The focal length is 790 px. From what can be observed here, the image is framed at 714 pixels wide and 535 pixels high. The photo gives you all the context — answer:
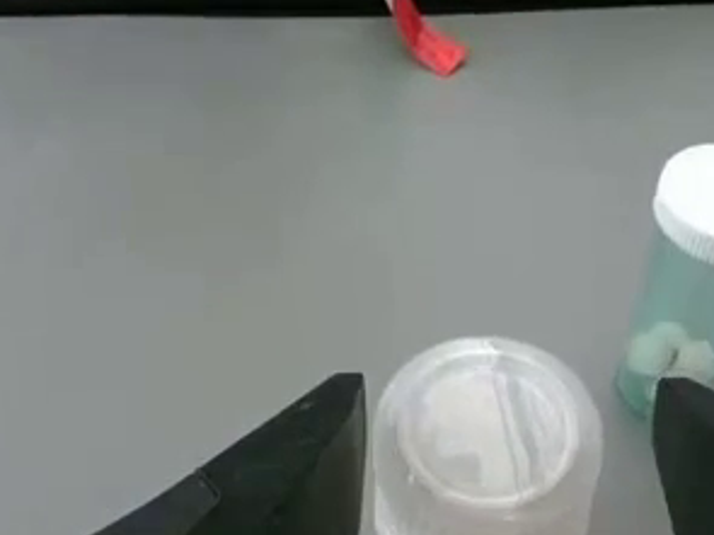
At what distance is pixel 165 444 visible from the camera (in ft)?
0.559

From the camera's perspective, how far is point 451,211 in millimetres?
212

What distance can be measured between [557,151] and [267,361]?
0.348ft

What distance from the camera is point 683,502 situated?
9.2cm

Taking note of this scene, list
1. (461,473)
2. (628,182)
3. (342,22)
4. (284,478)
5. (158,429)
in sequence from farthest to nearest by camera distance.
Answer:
1. (342,22)
2. (628,182)
3. (158,429)
4. (461,473)
5. (284,478)

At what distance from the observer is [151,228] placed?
21.5 centimetres

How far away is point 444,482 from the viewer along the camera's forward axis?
0.103 metres

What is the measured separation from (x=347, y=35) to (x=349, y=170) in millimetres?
71

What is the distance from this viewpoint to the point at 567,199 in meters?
0.212

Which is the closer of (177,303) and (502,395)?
(502,395)

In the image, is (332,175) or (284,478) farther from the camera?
(332,175)

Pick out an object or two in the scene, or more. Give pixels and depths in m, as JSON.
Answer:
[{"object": "white medicine bottle", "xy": [485, 519], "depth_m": 0.101}, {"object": "red tag", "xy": [434, 47], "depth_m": 0.261}, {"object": "green-tinted bottle", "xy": [712, 284], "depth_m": 0.133}]

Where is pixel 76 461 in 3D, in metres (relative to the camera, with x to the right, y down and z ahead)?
(-0.058, 0.040, 0.170)

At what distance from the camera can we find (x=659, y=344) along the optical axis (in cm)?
15.4

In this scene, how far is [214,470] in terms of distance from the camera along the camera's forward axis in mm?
77

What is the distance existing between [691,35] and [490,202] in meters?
0.114

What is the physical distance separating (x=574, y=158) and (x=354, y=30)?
3.82 inches

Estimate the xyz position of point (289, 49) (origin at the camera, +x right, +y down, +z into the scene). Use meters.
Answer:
(-0.022, -0.074, 0.269)
